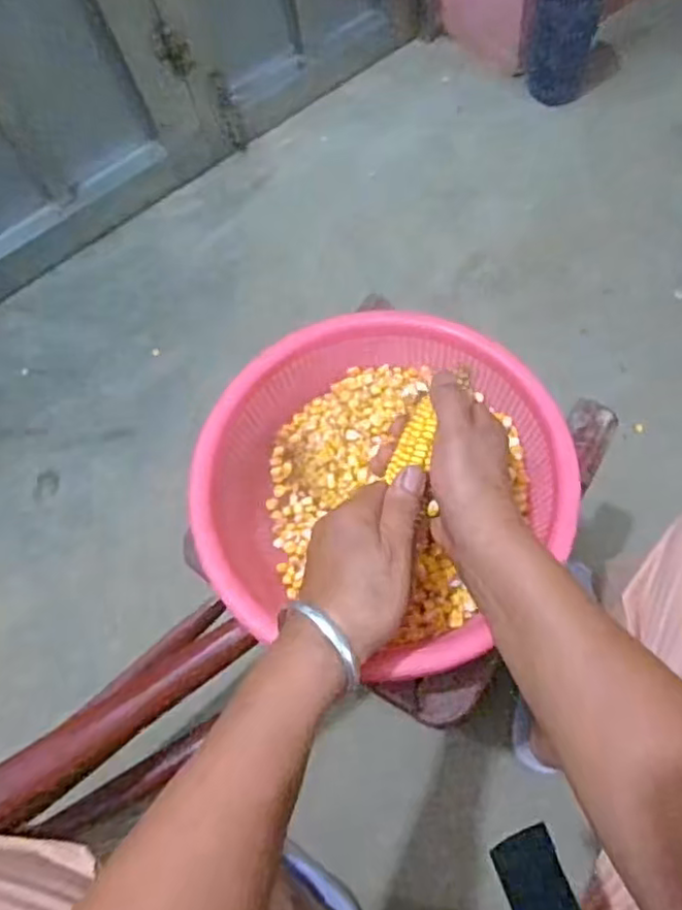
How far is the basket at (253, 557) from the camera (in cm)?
52.5
